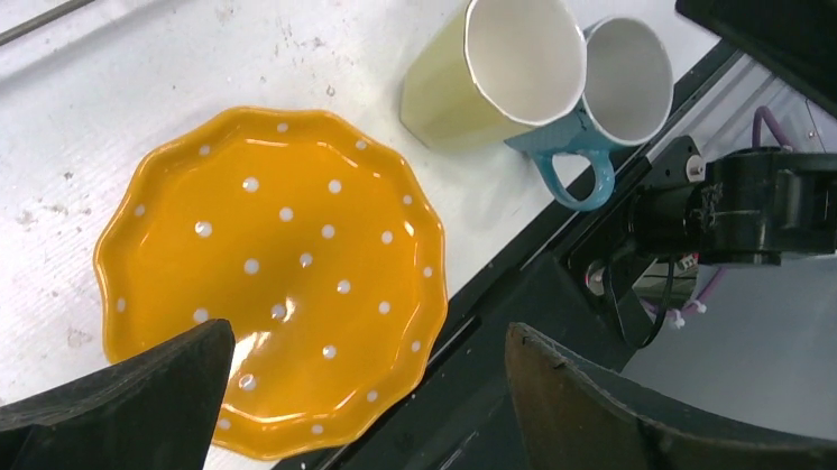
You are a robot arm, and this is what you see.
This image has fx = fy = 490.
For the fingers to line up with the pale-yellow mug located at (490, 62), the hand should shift 6.7 cm to the right.
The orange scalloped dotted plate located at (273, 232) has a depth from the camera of 27.8 cm.
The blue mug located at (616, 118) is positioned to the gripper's right.
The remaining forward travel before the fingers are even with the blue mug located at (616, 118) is 20.3 cm.
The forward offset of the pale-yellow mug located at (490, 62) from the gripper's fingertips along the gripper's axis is 20.4 cm.
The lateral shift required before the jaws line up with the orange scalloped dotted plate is 6.0 cm to the left.
